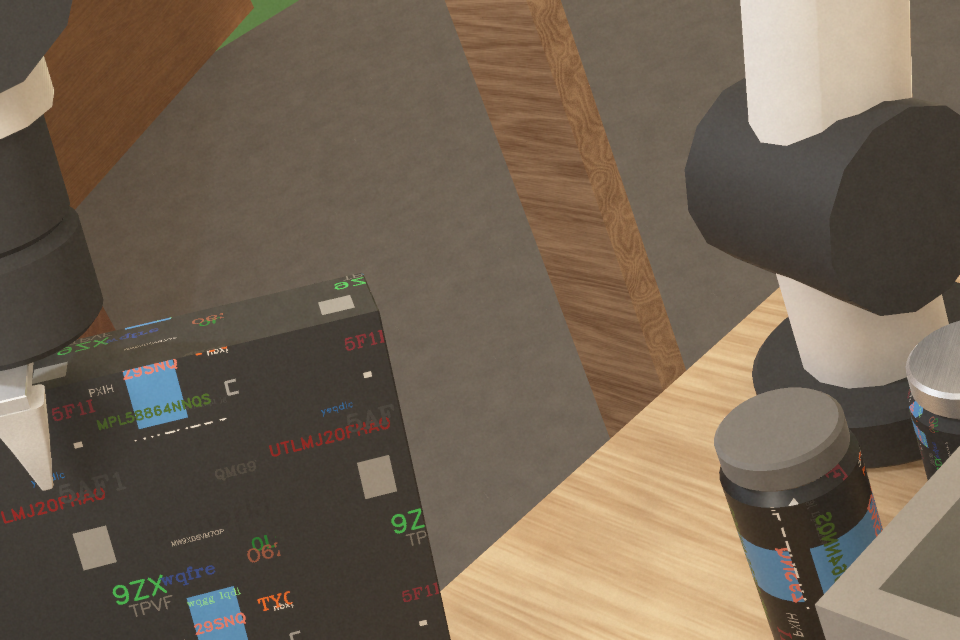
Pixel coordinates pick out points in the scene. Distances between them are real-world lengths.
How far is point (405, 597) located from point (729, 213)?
27.9 cm

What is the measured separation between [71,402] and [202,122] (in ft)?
13.807

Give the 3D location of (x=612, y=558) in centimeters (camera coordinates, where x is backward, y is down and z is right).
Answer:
(-85.7, 13.0, 7.2)

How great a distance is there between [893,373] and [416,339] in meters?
2.334

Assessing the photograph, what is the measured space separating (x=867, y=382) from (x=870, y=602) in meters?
0.412

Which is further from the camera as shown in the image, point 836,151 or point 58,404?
point 836,151

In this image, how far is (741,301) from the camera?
9.359 ft

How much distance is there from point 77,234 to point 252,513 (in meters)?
0.140

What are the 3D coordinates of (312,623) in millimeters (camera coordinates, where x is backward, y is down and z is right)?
(-686, 132, -73)

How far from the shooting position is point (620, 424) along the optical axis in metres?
2.329

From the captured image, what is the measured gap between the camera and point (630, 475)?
91.5cm

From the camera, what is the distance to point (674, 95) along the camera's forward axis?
3718 mm

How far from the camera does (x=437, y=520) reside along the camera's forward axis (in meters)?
2.606

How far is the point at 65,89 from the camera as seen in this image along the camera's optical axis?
4524 millimetres

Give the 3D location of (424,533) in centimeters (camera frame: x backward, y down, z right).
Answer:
(-68.2, 9.2, -2.4)

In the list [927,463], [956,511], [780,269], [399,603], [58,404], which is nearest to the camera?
[956,511]

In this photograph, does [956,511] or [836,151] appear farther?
[836,151]

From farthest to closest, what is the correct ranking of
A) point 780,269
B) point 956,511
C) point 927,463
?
point 780,269
point 927,463
point 956,511

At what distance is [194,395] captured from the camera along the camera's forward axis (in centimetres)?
64.3

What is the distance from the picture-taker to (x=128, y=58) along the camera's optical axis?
15.878 ft

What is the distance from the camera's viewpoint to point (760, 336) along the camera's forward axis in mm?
990

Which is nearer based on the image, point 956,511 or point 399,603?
point 956,511

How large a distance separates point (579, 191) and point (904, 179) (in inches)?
50.90
